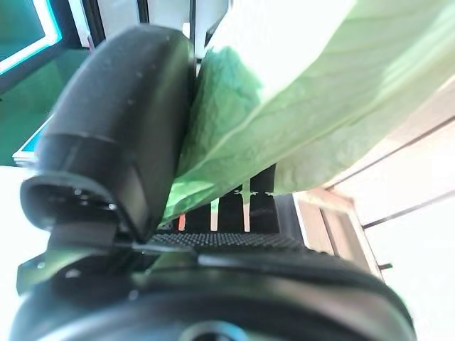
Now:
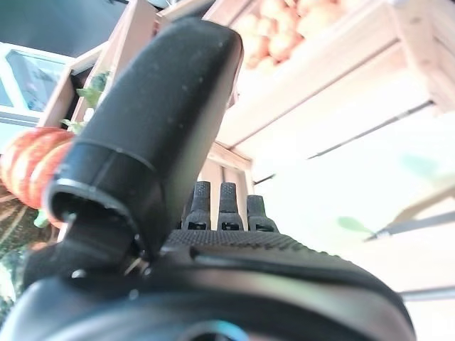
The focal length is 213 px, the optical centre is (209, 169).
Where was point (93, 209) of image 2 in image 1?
on the gripper
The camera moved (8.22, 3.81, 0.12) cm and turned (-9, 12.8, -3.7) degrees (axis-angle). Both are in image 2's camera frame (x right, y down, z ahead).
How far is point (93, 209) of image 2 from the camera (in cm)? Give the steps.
Match in image 1: it moves with the camera, so can't triangulate
Depth by eye ≈ 5.4 cm
